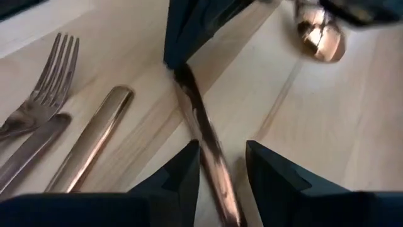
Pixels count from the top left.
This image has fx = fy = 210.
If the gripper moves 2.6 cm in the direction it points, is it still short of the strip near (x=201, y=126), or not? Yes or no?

No.

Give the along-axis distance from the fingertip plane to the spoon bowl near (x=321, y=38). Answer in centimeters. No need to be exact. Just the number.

7

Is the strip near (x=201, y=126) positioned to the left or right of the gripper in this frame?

left

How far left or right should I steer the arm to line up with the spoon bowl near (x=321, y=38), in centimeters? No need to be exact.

right by 8

